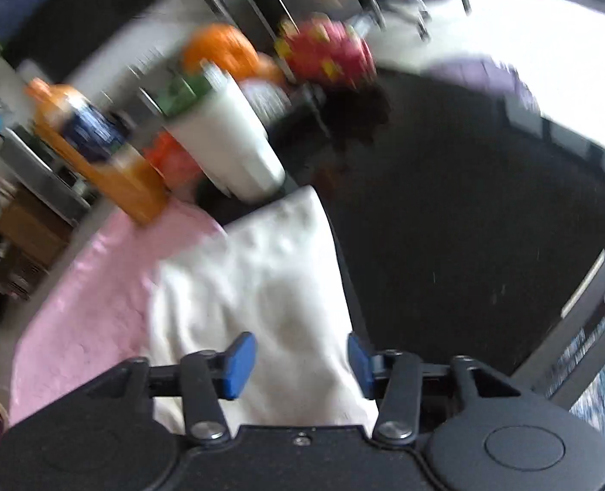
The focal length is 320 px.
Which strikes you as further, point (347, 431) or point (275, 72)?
point (275, 72)

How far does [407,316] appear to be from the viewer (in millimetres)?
202

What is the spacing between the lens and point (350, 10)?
179.6 centimetres

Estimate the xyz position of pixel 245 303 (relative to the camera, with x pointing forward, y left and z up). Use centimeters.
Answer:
(23.7, 4.3, -4.4)

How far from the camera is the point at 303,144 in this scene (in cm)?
38.2

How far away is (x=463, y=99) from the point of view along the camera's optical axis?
1.004 feet

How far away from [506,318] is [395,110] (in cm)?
27.2

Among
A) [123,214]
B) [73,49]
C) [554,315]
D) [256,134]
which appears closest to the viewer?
[554,315]

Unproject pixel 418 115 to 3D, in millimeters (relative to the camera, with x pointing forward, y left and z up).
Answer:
(321, -129, 146)

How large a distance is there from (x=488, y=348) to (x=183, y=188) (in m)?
0.377

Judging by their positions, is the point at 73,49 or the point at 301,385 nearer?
the point at 301,385

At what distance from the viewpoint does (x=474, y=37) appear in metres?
1.059

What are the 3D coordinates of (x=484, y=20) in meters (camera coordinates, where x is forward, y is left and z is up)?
(1.123, -0.910, 1.158)

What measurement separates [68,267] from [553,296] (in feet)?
7.645

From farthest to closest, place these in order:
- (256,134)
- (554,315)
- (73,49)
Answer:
(73,49) → (256,134) → (554,315)

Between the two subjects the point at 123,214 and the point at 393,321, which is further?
the point at 123,214

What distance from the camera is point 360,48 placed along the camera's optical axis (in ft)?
1.194

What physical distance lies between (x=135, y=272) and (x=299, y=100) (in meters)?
0.315

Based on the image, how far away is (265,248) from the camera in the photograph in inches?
10.76

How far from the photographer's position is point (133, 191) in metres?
0.413

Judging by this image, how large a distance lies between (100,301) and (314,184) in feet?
1.180

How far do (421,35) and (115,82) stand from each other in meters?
1.937

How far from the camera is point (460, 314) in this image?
186 mm
